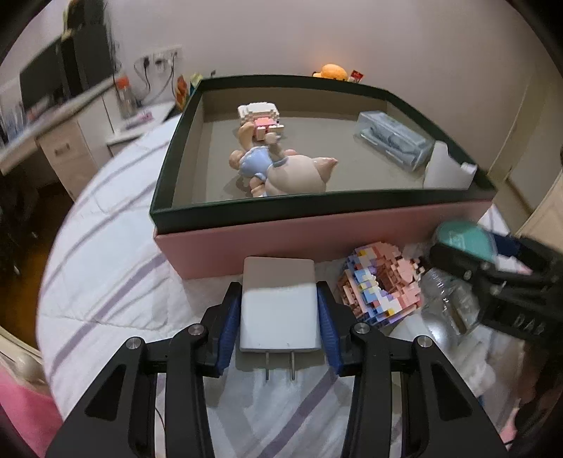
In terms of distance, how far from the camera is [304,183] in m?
0.126

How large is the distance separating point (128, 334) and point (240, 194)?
0.416ft

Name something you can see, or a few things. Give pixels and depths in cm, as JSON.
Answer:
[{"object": "pink box", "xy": [317, 240], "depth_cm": 11.3}, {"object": "flat white plastic charger", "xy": [280, 305], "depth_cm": 10.1}]

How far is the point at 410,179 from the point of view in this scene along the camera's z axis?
198mm

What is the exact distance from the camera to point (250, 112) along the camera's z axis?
20.2 centimetres

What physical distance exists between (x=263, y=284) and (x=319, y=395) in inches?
2.63

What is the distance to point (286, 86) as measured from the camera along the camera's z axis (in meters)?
0.240

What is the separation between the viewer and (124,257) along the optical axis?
125 millimetres

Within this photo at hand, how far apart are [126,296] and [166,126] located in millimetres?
234

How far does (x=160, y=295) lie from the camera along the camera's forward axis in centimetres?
11.3

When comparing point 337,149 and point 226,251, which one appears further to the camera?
point 337,149

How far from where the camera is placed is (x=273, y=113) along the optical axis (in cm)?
21.1

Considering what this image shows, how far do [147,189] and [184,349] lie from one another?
15.4cm

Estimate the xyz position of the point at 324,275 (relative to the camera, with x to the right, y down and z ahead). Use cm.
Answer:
(2.9, 2.6, 12.9)

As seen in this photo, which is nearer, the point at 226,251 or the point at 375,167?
the point at 226,251

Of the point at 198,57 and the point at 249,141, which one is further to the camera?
the point at 198,57

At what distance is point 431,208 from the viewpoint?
11.3cm

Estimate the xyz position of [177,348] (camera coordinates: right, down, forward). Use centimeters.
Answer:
(-3.5, 4.1, 6.4)
